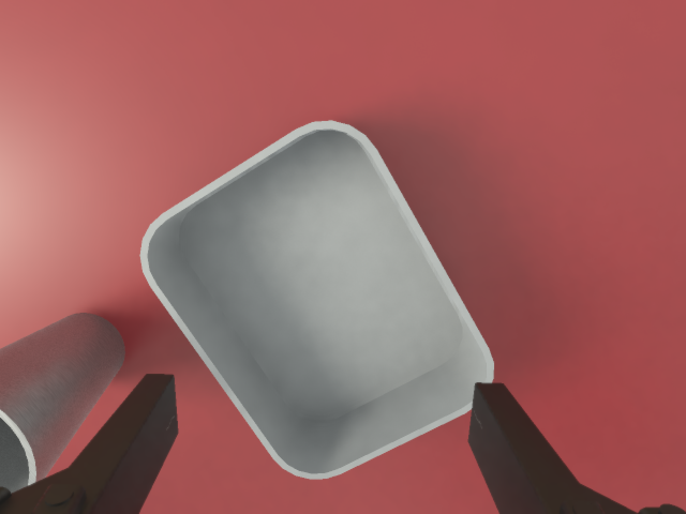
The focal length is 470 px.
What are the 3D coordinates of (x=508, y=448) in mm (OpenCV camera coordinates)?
(37, 42, 107)

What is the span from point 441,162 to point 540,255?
0.082 meters

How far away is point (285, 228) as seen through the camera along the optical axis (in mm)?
277

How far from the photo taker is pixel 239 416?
1.018ft

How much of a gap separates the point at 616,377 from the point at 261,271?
0.758ft

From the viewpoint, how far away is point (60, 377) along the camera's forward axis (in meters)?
0.225

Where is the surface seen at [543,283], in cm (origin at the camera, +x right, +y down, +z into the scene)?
(12.0, 1.6, 29.0)

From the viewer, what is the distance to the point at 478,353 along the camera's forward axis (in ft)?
0.854

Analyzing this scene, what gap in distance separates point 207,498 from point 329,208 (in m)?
0.221

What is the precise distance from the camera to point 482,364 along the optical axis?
25.3 cm

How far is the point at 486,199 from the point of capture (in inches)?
10.91

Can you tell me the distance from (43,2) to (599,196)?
1.065 feet

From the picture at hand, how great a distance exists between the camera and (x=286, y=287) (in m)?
0.286

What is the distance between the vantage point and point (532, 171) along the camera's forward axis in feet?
0.897

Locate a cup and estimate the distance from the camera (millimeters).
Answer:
(17, 389), 199 millimeters

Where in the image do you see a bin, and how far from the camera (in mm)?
(317, 302), 288 mm
